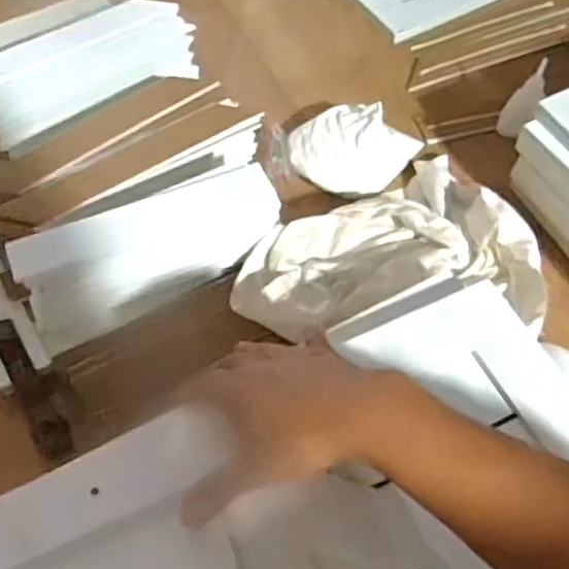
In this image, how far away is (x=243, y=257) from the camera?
562 millimetres

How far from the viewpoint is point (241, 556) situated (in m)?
0.362

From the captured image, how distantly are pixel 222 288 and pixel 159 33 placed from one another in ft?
0.915

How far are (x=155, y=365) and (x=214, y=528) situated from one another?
19.7cm

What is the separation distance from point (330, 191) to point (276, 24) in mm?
256

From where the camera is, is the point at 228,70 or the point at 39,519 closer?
the point at 39,519

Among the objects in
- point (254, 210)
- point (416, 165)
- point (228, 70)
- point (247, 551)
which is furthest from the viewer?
point (228, 70)

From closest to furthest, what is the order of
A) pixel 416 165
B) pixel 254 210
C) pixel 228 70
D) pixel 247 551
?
pixel 247 551, pixel 254 210, pixel 416 165, pixel 228 70

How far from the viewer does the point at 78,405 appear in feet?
1.726

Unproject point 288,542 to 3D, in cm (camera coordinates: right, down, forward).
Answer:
(0.2, 13.9, 36.9)

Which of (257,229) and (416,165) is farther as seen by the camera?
(416,165)

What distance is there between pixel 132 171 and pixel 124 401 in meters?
0.199

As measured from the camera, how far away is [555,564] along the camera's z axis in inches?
10.88

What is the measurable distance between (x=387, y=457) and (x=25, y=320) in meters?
0.358

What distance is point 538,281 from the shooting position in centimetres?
52.0

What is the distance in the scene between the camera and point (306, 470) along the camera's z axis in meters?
0.333

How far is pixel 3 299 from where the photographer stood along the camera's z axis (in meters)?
0.561

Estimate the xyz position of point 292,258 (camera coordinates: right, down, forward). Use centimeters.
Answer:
(0.6, -2.3, 56.5)

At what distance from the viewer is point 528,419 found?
411 millimetres

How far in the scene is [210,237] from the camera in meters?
0.553

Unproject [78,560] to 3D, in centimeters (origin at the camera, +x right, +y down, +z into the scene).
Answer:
(-11.2, 14.9, 36.6)

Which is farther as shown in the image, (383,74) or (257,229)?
(383,74)

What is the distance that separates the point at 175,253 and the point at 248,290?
0.067 m
